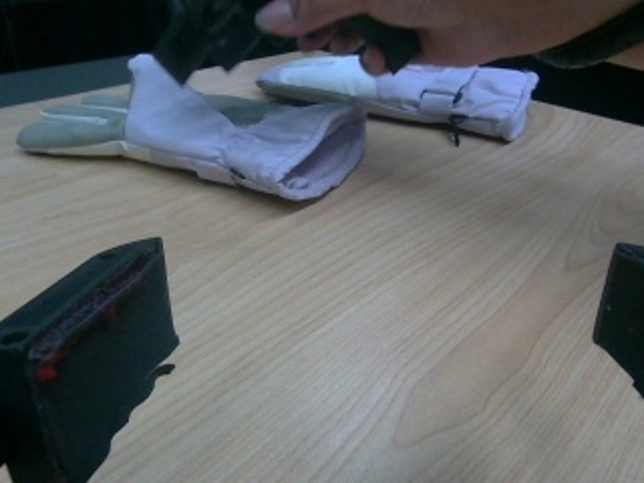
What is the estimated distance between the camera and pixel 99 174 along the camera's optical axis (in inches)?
11.72

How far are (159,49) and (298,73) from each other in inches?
6.11

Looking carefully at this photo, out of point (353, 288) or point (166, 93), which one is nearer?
point (353, 288)

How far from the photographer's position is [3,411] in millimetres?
57

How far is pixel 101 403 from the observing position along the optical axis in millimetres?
67

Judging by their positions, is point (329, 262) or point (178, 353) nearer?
point (178, 353)

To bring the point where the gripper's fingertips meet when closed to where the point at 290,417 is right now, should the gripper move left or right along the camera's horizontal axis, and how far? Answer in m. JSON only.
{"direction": "left", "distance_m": 0.025}

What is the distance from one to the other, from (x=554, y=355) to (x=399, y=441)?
2.82 inches

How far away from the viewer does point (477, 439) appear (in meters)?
0.133

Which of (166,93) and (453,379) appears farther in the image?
(166,93)

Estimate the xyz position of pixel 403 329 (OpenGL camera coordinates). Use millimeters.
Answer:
(33, -35, -173)

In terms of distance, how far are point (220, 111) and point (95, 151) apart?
9.1cm

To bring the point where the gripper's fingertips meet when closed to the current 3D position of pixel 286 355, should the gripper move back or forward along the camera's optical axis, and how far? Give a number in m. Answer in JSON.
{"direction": "forward", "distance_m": 0.052}

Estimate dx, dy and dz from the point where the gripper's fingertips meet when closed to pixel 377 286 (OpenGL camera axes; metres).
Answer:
(0.010, -0.014, -0.084)

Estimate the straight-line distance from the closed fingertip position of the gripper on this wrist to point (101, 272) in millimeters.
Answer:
65

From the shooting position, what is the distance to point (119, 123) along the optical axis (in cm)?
30.1

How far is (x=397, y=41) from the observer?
23.8 cm

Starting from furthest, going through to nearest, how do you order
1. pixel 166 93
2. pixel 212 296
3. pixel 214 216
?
pixel 166 93, pixel 214 216, pixel 212 296

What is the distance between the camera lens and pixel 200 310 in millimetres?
185

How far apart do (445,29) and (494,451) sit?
19.9 centimetres

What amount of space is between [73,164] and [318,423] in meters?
0.271

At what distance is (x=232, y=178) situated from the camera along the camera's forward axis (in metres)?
0.260

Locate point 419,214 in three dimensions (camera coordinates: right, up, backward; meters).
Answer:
(0.056, 0.016, -0.247)

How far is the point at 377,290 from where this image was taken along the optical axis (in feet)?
0.633

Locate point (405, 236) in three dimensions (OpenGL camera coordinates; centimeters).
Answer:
(4.4, 0.3, -22.8)

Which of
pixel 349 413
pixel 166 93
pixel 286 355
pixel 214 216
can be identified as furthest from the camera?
pixel 166 93

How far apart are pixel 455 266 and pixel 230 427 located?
4.89 inches
